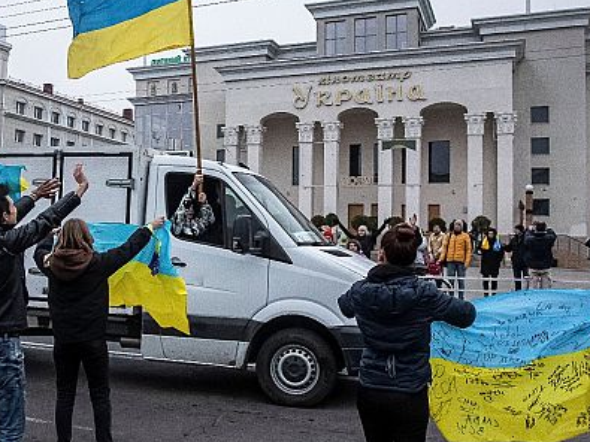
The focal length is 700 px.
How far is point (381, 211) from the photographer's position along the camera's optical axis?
49691 millimetres

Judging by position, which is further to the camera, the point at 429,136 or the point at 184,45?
the point at 429,136

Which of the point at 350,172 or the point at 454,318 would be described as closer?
the point at 454,318

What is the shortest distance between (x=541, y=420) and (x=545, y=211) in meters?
47.8

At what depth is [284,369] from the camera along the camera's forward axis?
792 cm

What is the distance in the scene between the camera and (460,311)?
4.30 meters

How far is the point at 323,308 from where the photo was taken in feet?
25.5

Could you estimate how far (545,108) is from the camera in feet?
167

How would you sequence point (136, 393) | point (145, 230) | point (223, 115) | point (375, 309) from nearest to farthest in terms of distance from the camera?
point (375, 309), point (145, 230), point (136, 393), point (223, 115)

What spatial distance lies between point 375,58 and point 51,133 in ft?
142

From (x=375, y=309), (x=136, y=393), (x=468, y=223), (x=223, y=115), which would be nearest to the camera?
(x=375, y=309)

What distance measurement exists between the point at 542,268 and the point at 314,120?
3387cm

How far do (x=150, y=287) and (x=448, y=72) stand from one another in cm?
4329

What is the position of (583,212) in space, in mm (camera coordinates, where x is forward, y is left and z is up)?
(49848, -18808, 479)

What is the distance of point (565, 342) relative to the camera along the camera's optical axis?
5131mm

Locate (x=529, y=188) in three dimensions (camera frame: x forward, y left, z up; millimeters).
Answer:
(42364, -13099, 1775)

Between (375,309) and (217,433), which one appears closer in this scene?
(375,309)

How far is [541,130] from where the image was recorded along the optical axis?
51120 millimetres

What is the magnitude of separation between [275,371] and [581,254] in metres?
41.6

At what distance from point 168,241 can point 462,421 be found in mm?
3484

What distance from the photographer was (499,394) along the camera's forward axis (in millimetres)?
5120

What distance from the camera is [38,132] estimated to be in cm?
7368

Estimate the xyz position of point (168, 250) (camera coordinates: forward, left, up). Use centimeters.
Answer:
(718, 132, -30)
